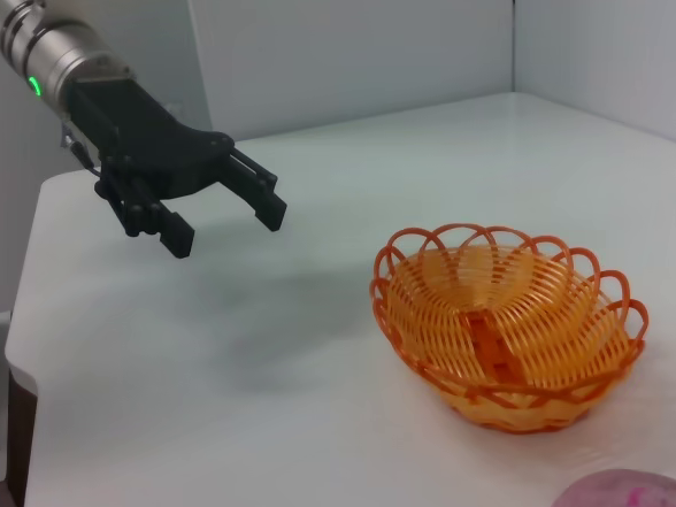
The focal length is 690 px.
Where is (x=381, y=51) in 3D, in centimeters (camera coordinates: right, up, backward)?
(5.4, 25.4, -87.4)

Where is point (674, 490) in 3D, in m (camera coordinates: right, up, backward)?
(0.107, -0.076, -0.225)

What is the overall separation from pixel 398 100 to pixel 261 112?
179mm

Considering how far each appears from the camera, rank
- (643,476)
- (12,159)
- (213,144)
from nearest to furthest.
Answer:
(643,476), (213,144), (12,159)

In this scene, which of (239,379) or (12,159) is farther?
(12,159)

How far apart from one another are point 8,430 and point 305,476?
1.852 feet

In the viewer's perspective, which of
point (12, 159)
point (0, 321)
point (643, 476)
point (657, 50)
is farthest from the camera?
point (12, 159)

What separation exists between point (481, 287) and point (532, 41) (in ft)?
1.828

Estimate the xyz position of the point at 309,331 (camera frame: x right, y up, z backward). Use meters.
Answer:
(-0.017, -0.049, -0.431)

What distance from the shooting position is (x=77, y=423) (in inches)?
14.64

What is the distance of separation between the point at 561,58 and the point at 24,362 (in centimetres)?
67.2

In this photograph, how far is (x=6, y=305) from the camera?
119.6cm

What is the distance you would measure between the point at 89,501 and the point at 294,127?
2.075 feet

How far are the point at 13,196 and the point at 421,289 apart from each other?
0.922 m

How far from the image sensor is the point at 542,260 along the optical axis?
41.1 centimetres

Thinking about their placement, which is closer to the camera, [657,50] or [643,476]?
[643,476]

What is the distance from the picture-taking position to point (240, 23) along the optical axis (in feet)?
2.694

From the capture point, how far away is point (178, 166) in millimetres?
402

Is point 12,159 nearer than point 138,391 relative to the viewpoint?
No

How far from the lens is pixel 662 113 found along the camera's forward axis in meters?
0.689

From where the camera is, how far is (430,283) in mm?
423

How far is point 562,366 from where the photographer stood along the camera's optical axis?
1.143ft

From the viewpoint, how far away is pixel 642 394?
0.344m
